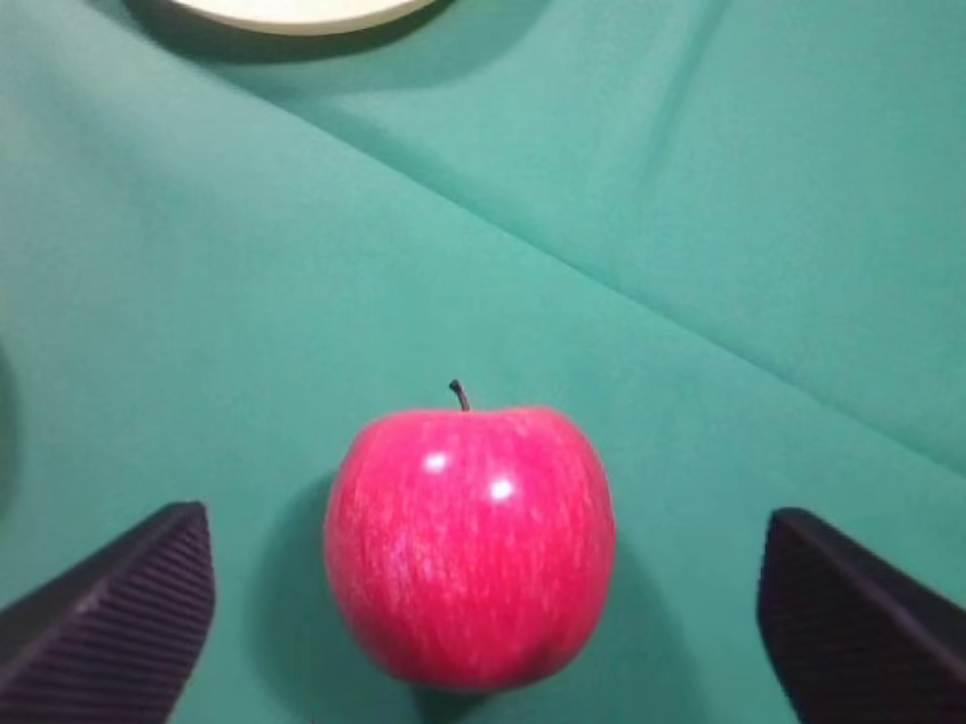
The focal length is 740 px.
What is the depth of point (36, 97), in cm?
27.2
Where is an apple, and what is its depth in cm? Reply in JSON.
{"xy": [471, 531], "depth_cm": 16.7}
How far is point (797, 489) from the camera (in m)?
0.252
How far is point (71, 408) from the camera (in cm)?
25.1
